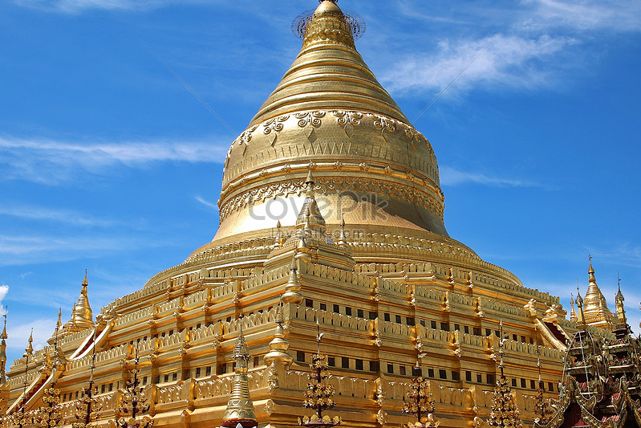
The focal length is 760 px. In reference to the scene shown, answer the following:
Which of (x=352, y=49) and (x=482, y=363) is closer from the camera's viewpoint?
(x=482, y=363)

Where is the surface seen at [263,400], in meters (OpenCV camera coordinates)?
(-1.86, 6.06, 24.75)

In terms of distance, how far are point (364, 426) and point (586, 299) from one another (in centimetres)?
2357

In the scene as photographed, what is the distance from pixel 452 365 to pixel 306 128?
1802 cm

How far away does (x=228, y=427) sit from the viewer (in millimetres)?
18427

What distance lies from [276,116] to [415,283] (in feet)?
50.3

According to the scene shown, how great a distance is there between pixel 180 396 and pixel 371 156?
20477 millimetres

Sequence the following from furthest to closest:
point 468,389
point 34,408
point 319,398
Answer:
point 34,408
point 468,389
point 319,398

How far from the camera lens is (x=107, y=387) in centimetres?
3425

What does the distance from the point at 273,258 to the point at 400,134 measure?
16.4m

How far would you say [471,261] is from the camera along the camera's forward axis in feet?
129

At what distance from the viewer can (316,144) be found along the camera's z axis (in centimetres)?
4364

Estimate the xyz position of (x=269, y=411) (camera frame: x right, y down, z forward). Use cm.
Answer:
(-161, 629, 2422)

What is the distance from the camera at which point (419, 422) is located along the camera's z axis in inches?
853

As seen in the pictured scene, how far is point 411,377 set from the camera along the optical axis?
30.4 m

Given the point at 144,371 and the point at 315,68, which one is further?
the point at 315,68

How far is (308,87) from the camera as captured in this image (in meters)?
47.5

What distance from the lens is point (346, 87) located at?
4760cm

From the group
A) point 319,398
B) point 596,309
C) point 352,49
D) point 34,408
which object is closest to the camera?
point 319,398

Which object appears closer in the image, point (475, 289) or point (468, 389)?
point (468, 389)

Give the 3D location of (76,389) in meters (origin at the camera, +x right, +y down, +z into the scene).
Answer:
(-11.79, 8.49, 36.68)

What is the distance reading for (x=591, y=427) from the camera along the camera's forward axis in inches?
773

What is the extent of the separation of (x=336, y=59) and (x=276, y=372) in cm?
2928
